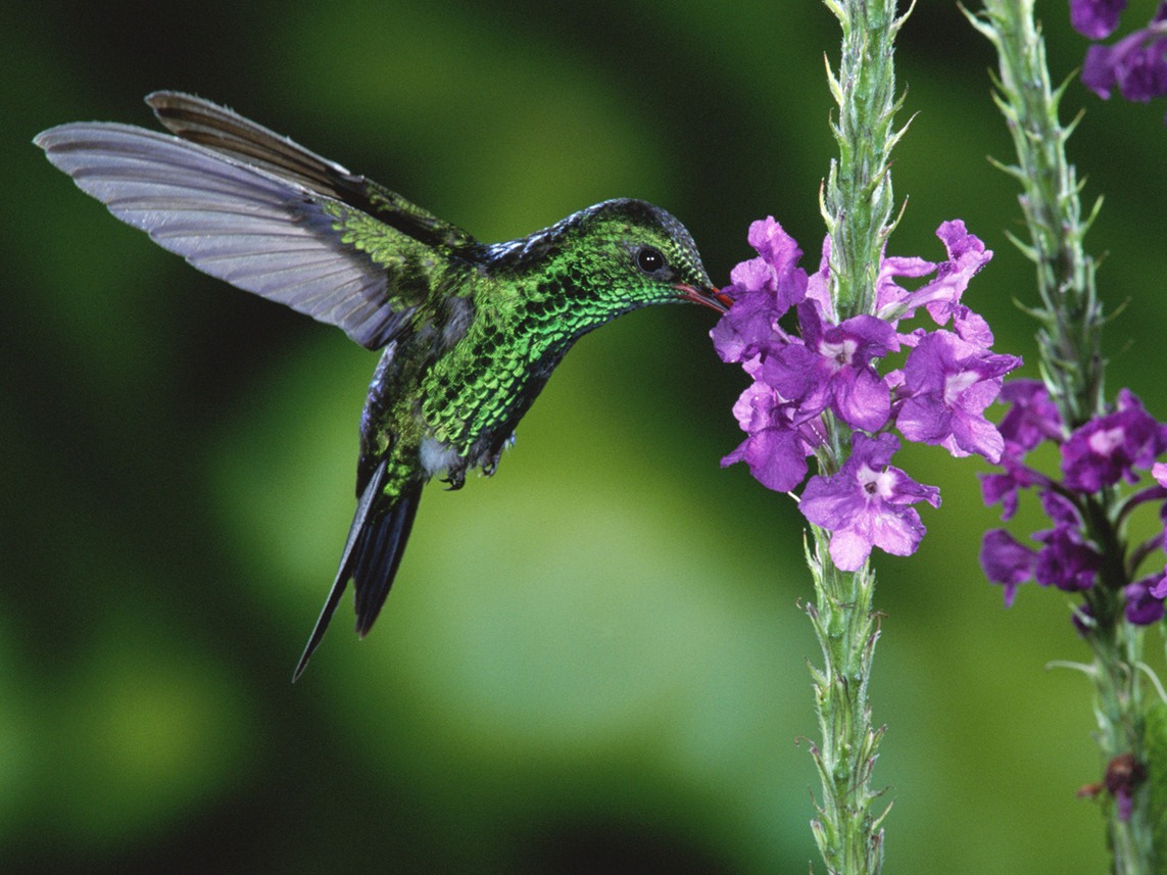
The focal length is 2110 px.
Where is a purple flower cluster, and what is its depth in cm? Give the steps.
Pixel: (859, 383)
Edge pixels: (827, 239), (890, 552)
Size in the image = sqrt((890 - 827)^2 + (552 - 239)^2) = 319 px
Actual size: about 4.2 cm
Distance from the camera = focal length * actual size / size in the image = 2110 * 4.2 / 319 = 27.8 cm
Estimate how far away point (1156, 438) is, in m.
0.341
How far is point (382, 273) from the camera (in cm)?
31.8
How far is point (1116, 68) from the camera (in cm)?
39.2
